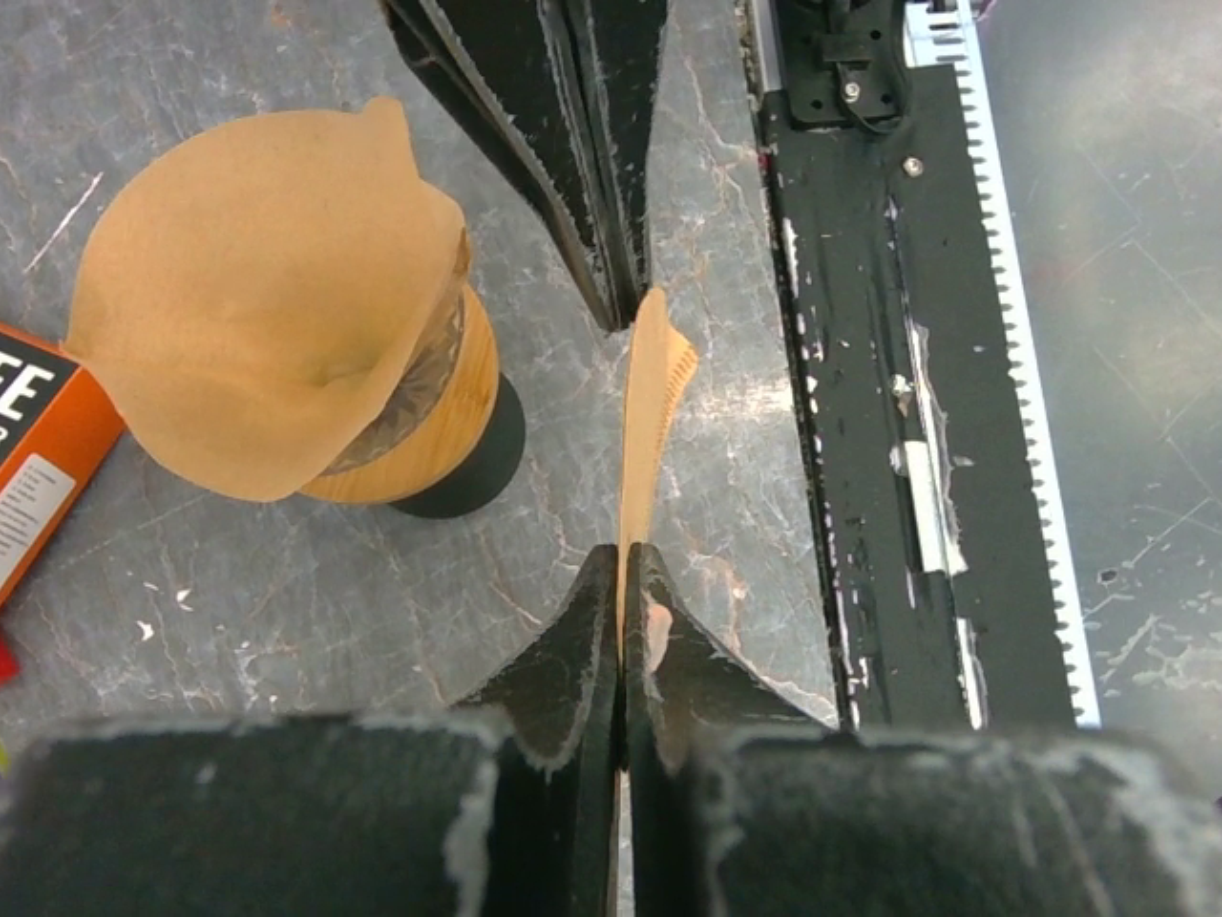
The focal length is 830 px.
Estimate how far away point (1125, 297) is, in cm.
45.7
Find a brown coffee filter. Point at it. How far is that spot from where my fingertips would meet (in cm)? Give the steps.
Where the fingertips would meet: pixel (624, 564), depth ≈ 14.9 cm
Brown coffee filter: pixel (275, 256), depth ≈ 26.0 cm
Forward = object depth − fingertip depth = 26.0 − 14.9 = 11.1 cm
Right of the fingertips ≈ -11.2 cm
Down from the fingertips ≈ -8.3 cm
Total distance = √(forward² + right² + down²) = √(11.1² + (-11.2)² + (-8.3)²) = 17.8 cm
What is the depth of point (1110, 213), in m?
0.465
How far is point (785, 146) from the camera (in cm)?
46.8
